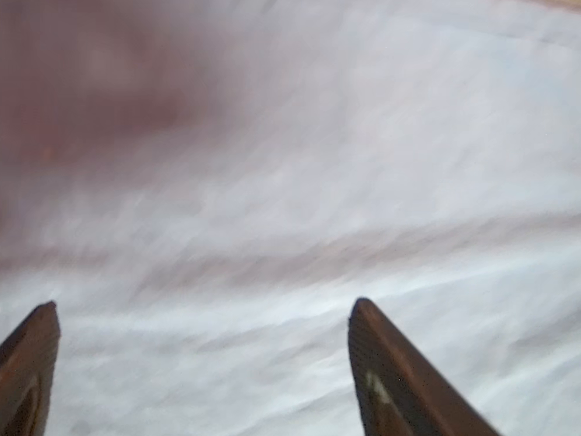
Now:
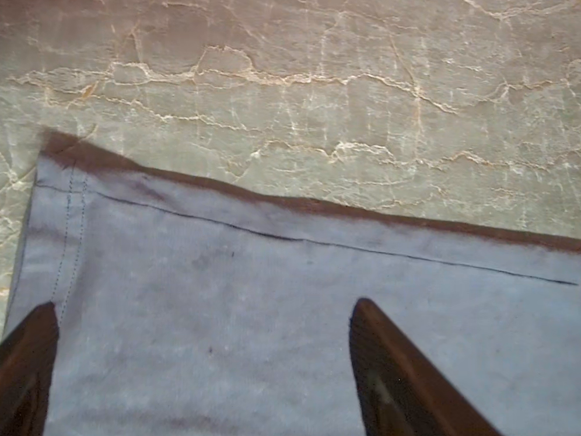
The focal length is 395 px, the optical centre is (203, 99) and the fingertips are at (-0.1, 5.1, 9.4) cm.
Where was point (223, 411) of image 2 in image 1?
[80, 237]
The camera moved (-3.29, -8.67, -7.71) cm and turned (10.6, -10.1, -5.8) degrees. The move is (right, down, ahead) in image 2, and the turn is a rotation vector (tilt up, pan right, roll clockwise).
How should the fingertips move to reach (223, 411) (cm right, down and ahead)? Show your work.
Same point in image 1: (80, 237)
Lens distortion: small, but non-square pixels can throw off triangulation
Estimated depth ≈ 20.0 cm
Right of the camera ≈ 1.0 cm
Down from the camera ≈ 14.9 cm
Offset = (right, down, depth) − fingertips = (1.0, 14.9, 20.0) − (-0.1, 5.1, 9.4) = (1.1, 9.8, 10.6) cm
Between the fingers? no
